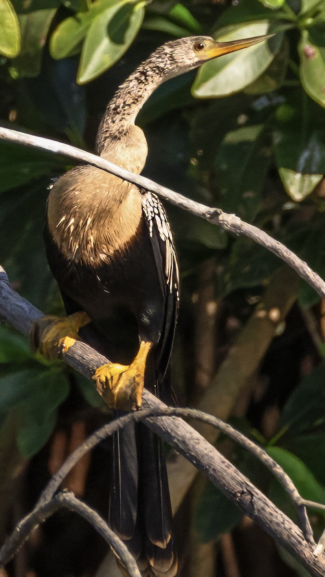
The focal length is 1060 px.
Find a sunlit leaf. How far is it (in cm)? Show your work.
Location: (237, 61)
Edges: (197, 96), (281, 32)
Apparent size = √((281 - 197)² + (96 - 32)²) = 106 px
Physical size ≈ 12.5 cm
Distance = focal length × physical size / apparent size = 1060 × 12.5 / 106 = 125.0 cm
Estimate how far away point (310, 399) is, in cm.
153.0
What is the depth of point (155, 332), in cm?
127.9
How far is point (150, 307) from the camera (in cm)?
127.8
